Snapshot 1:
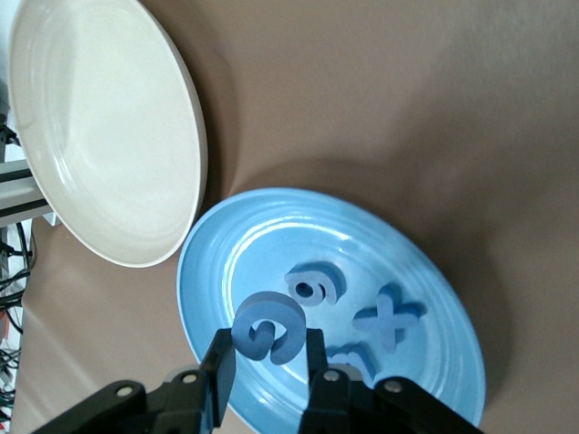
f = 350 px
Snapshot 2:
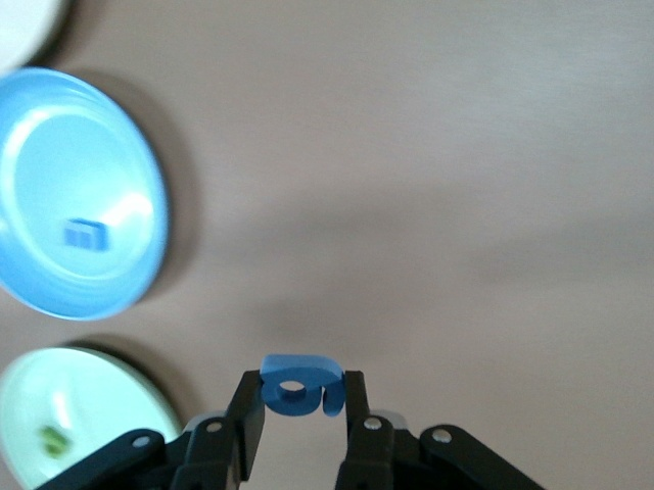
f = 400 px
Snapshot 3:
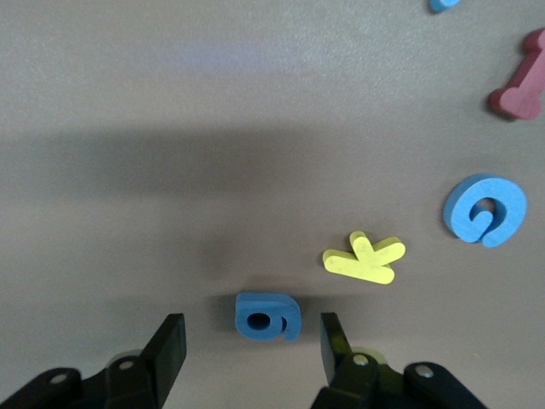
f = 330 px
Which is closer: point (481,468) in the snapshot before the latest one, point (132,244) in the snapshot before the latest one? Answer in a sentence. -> Out of point (481,468) in the snapshot before the latest one and point (132,244) in the snapshot before the latest one, closest to the camera is point (481,468) in the snapshot before the latest one.
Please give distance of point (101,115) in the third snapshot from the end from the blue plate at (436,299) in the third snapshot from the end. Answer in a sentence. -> Taking depth into account, point (101,115) in the third snapshot from the end and the blue plate at (436,299) in the third snapshot from the end are 10.4 inches apart.
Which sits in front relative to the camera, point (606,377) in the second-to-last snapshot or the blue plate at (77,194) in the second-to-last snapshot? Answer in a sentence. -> Between point (606,377) in the second-to-last snapshot and the blue plate at (77,194) in the second-to-last snapshot, the one more in the foreground is point (606,377) in the second-to-last snapshot.
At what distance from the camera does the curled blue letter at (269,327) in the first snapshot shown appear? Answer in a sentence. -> The scene depth at the curled blue letter at (269,327) in the first snapshot shown is 6.1 inches.
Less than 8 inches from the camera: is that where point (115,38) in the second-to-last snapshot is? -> no
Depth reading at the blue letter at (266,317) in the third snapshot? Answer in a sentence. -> The blue letter at (266,317) in the third snapshot appears at a camera distance of 6.5 inches.
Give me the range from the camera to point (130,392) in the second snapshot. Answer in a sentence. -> The camera sees point (130,392) in the second snapshot at a depth of 13.6 inches.
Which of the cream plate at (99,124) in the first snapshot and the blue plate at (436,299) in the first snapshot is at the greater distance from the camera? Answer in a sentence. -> From the camera's viewpoint, the farther of the cream plate at (99,124) in the first snapshot and the blue plate at (436,299) in the first snapshot is the cream plate.
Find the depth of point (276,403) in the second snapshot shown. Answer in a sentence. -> The depth of point (276,403) in the second snapshot shown is 5.8 inches.
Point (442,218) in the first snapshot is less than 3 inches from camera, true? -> no
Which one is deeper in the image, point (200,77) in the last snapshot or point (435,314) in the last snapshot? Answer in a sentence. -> Between point (435,314) in the last snapshot and point (200,77) in the last snapshot, the more distant from the lens is point (435,314) in the last snapshot.
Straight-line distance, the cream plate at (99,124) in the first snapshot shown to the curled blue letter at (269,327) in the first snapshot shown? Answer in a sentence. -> The distance from the cream plate at (99,124) in the first snapshot shown to the curled blue letter at (269,327) in the first snapshot shown is 8.6 inches.
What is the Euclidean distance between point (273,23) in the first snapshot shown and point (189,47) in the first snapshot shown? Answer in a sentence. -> distance from point (273,23) in the first snapshot shown to point (189,47) in the first snapshot shown is roughly 2.4 inches
